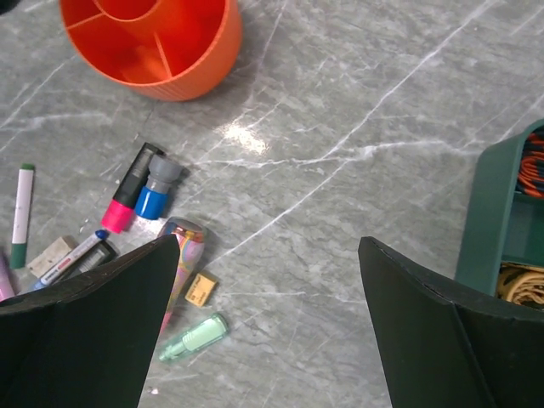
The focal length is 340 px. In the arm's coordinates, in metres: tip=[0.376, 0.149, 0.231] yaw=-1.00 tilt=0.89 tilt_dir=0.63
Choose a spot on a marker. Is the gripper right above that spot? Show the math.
Marker: at (18, 259)
Where the gripper would land: (291, 221)
Offset right in the picture ≈ -0.319 m
Offset up in the picture ≈ -0.045 m
Picture right, in the arm's axes = (cos(yaw), sin(yaw)) = (cos(-1.00), sin(-1.00)) = (0.540, -0.841)
Picture up, in the arm's axes = (-sin(yaw), cos(yaw)) = (0.841, 0.540)
Move = offset right × picture right + offset up × picture up = -0.319 × (0.540, -0.841) + (-0.045) × (0.841, 0.540) = (-0.210, 0.244) m
New position = tip + move = (0.376, 0.149) + (-0.210, 0.244) = (0.166, 0.393) m
Length of the move = √((-0.210)² + 0.244²) = 0.322 m
Lined up (within 0.02 m)? 0.322 ≥ 0.02, so no
